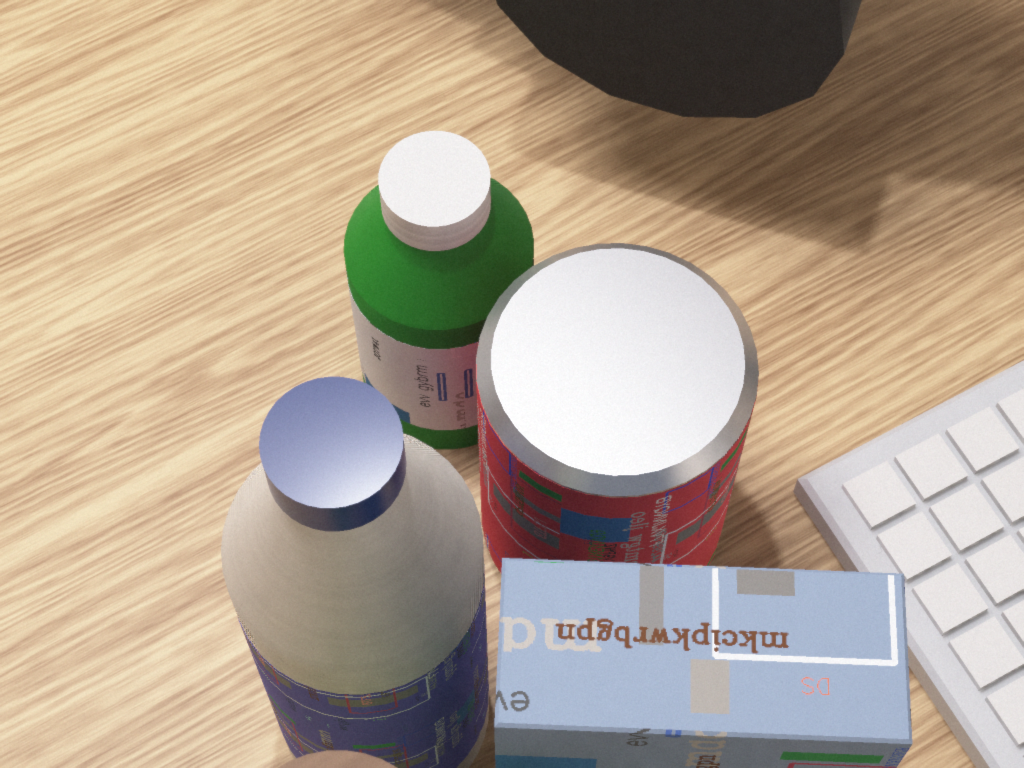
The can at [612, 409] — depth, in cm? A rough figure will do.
50 centimeters
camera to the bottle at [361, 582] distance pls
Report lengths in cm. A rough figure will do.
43 centimeters
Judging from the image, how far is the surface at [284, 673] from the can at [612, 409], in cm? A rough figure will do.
11 centimeters
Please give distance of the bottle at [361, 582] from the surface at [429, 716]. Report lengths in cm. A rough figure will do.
8 centimeters
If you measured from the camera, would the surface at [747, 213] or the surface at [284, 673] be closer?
the surface at [284, 673]
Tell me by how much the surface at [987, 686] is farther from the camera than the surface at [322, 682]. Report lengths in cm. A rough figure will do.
11 centimeters
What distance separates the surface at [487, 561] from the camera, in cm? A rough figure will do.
60 centimeters
